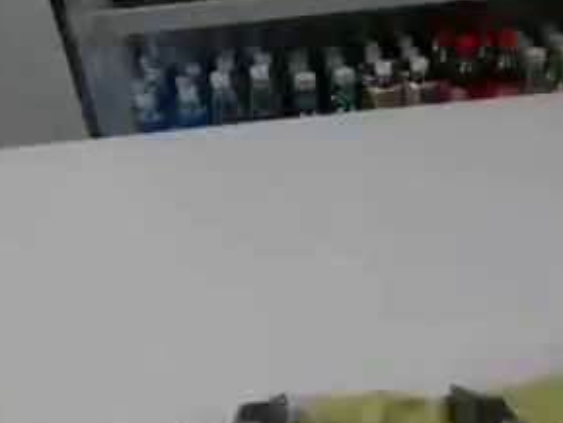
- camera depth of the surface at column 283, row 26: 52.3 inches
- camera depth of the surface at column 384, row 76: 46.6 inches
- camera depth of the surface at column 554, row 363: 9.5 inches
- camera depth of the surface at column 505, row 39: 46.7 inches
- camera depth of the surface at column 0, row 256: 14.2 inches
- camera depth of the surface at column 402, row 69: 47.4 inches
